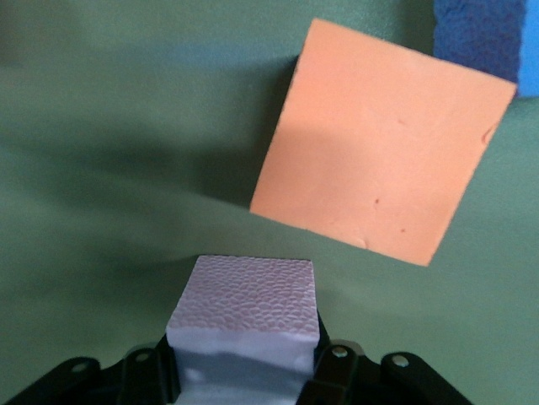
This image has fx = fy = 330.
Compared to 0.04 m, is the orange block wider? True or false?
true
